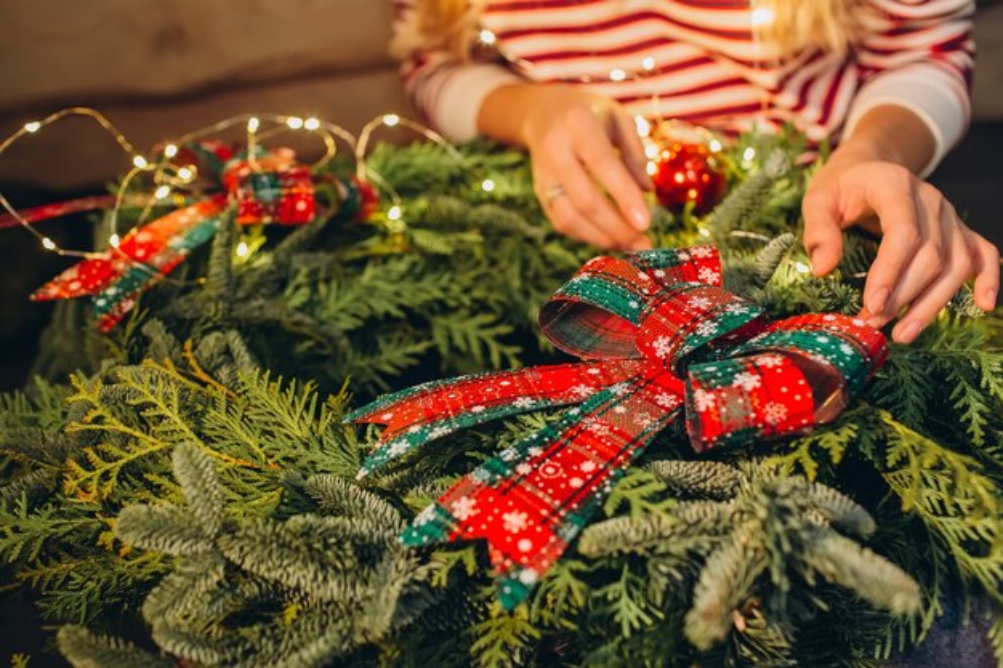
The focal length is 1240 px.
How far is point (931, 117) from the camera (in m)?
1.01
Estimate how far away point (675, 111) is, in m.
1.18
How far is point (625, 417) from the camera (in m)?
0.69
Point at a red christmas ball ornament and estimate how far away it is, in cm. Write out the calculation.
Pixel: (686, 169)
Opposite edges: (668, 122), (704, 213)
Apparent size = √((704 - 668)² + (213 - 122)²) = 98 px
Real size ≈ 7.5 cm
Depth = focal length × real size / apparent size = 1240 × 7.5 / 98 = 94.9 cm
